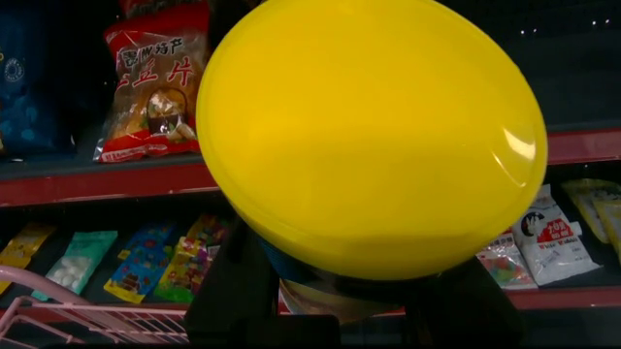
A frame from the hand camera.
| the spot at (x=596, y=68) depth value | 49.4 cm |
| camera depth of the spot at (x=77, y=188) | 46.4 cm |
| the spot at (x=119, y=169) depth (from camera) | 44.7 cm |
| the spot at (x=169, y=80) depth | 46.0 cm |
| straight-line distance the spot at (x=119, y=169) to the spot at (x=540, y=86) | 63.7 cm |
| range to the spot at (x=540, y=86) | 48.2 cm |
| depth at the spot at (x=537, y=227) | 69.9 cm |
